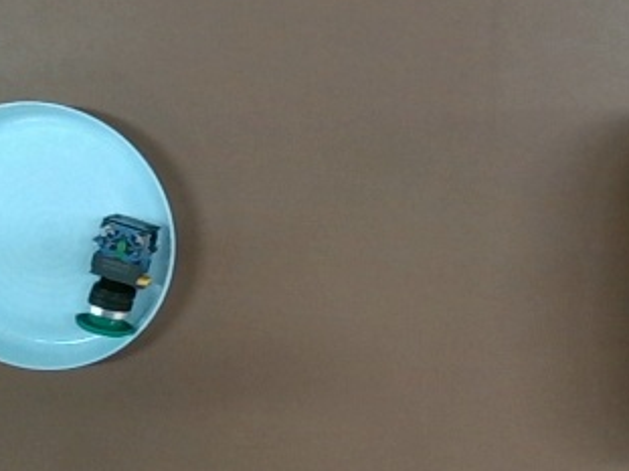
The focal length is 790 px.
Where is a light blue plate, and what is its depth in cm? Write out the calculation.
Position in the image: (11, 193)
Edges: (39, 104), (39, 368)
Apparent span = 368 - 104 = 264 px
Physical span: about 18.4 cm
Depth = focal length * physical span / apparent span = 790 * 18.4 / 264 = 55.1 cm
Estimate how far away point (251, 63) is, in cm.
52.9
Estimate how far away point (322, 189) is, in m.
0.543
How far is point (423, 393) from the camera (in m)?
0.566
